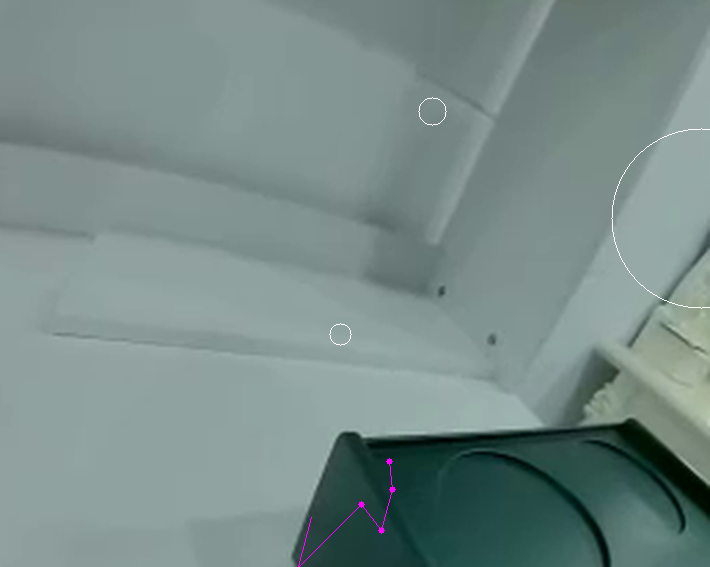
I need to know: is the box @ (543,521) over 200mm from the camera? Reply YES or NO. NO
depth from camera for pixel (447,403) 353mm
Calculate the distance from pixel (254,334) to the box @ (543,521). 258mm
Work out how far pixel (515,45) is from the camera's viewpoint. 503mm
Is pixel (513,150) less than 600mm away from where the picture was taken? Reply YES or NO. YES
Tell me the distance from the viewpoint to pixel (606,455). 207mm
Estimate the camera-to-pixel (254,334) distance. 338mm
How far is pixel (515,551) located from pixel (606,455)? 124mm
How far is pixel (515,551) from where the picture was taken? 127mm
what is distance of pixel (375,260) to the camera 552mm
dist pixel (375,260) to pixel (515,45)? 337mm
